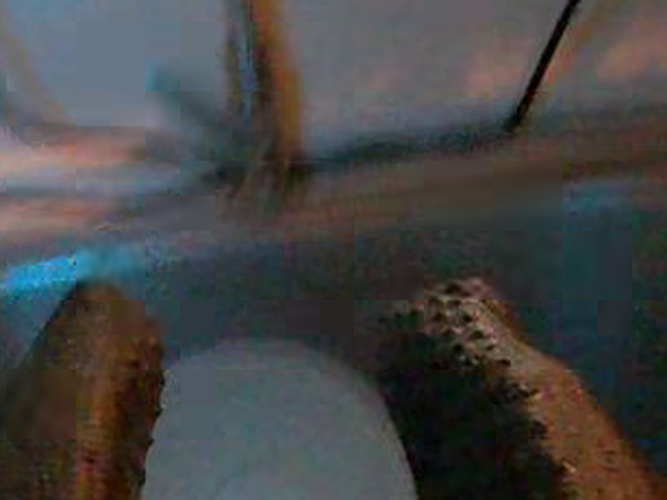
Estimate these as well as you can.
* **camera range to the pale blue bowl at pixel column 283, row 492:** 16.8 in.
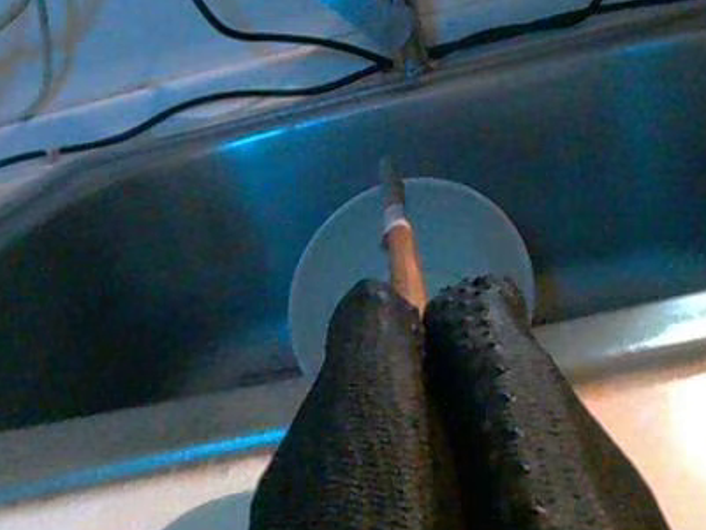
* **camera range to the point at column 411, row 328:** 3.4 in.
